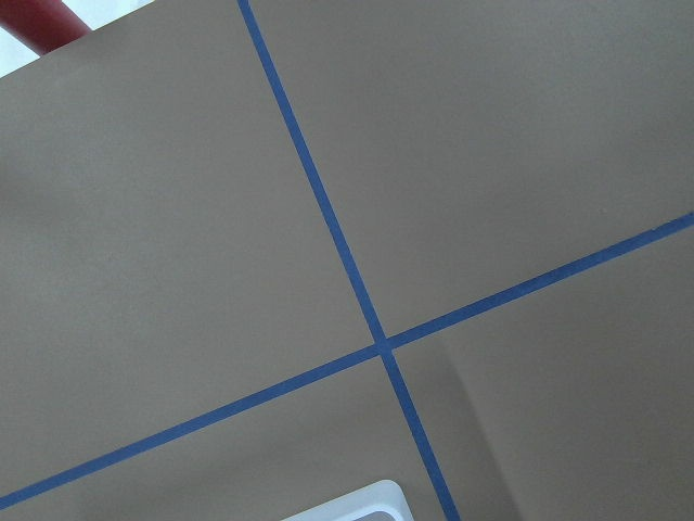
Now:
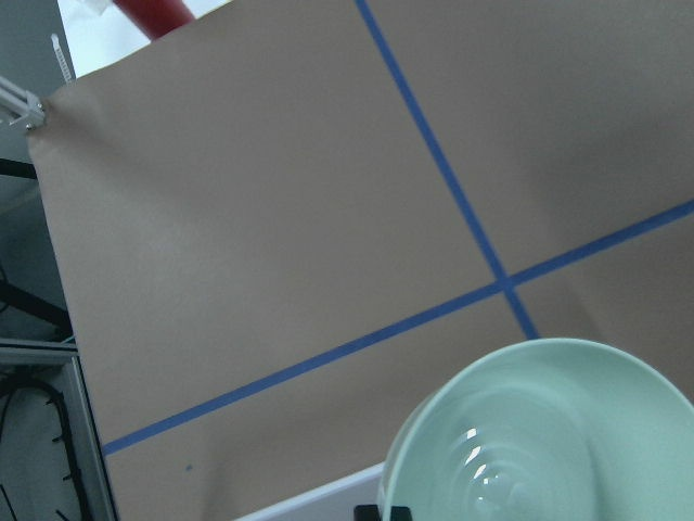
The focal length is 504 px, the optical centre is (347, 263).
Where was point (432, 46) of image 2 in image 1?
[324, 88]
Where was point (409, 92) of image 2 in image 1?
[298, 137]
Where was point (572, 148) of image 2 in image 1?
[456, 207]
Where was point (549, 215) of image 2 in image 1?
[430, 277]
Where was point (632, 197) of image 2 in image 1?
[511, 261]
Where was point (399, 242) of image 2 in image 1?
[281, 298]
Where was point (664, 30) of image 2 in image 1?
[553, 88]
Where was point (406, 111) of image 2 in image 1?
[294, 157]
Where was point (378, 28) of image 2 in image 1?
[270, 65]
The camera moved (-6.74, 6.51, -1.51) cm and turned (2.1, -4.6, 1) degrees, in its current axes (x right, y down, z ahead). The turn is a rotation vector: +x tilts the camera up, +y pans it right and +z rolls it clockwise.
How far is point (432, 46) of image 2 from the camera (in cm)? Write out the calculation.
In image 1: (324, 88)
Lens distortion: small
Without the rotation = (324, 88) rotated by (-2.1, 4.6, -1) degrees = (362, 109)
Shift in x = 362 − 432 = -70 px
Pixels from centre = 362 − 347 = 15 px
Depth = (focal length × move right − pixels from centre × move ahead) ÷ shift = (504 × (-6.74) − 15 × (-1.51)) ÷ (-70) = (-3396.96 − (-22.65)) ÷ (-70) = -3374.31 ÷ (-70) = 48.2 cm
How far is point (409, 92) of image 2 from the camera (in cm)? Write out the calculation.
In image 1: (298, 137)
Lens distortion: small
Without the rotation = (298, 137) rotated by (-2.1, 4.6, -1) degrees = (337, 158)
Shift in x = 337 − 409 = -72 px
Pixels from centre = 337 − 347 = -10 px
Depth = (focal length × move right − pixels from centre × move ahead) ÷ shift = (504 × (-6.74) − (-10) × (-1.51)) ÷ (-72) = (-3396.96 − 15.1) ÷ (-72) = -3412.06 ÷ (-72) = 47.4 cm
